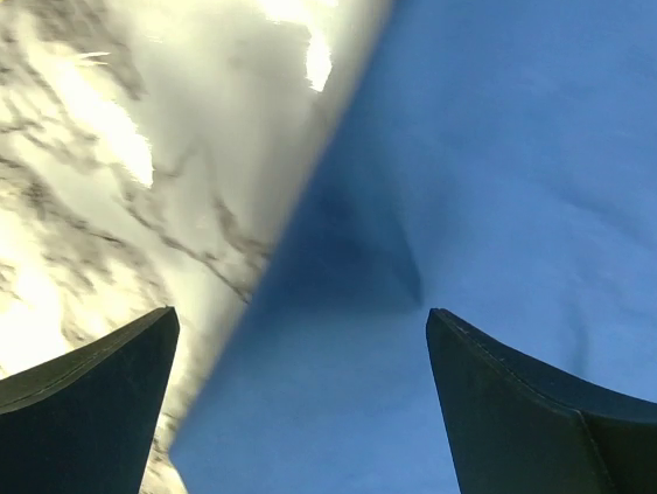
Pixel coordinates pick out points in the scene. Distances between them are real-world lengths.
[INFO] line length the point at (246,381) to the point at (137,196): 0.084m
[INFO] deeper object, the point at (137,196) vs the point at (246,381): the point at (246,381)
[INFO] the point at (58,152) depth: 0.147m
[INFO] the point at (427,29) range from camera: 0.148m
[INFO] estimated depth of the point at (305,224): 0.166m
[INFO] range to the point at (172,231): 0.160m
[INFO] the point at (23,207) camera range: 0.151m
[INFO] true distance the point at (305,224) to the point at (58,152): 0.084m
